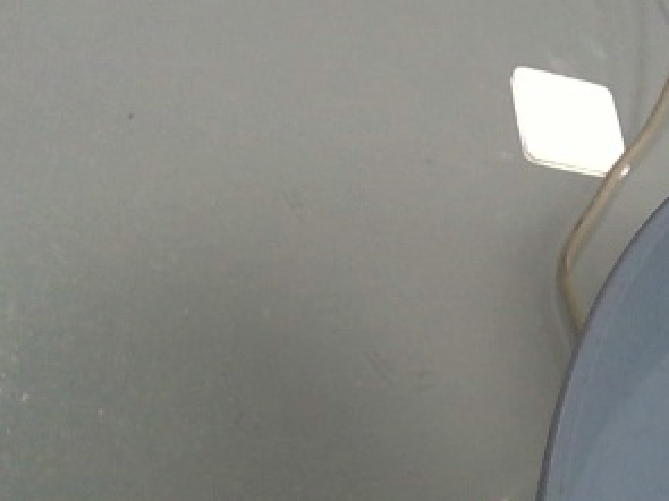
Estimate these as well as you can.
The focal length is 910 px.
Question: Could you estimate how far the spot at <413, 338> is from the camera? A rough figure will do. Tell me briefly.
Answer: The scene depth at the spot at <413, 338> is 43 cm.

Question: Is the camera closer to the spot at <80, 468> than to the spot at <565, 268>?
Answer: Yes.

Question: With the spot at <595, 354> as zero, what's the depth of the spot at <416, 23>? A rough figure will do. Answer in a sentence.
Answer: The front-to-back separation from the spot at <595, 354> back to the spot at <416, 23> is 48 cm.

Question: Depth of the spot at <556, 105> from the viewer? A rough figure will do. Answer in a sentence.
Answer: The picture puts the spot at <556, 105> at a depth of 57 cm.

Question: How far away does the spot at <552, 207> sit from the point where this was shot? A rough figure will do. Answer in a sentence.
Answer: Measured from the camera, the spot at <552, 207> is 51 cm away.

